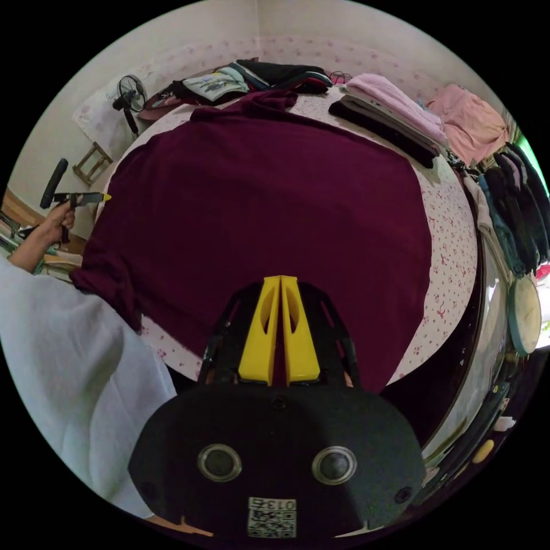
Give me the depth of the point at (267, 272). (in mm)
Answer:
roughly 209 mm
I need to know: is the point at (277, 169) over 100 mm from the camera?
Answer:
yes
Please identify which of the point at (369, 184) and the point at (211, 274) is nearest the camera.
Answer:
the point at (211, 274)
how far apart the point at (211, 274) and the point at (160, 163)
(in mm)
Answer:
roughly 331 mm
How far from the point at (152, 376) is the point at (277, 169) in mm?
Answer:
roughly 391 mm
Depth of the point at (382, 158) from the viewer in mm?
Answer:
roughly 266 mm
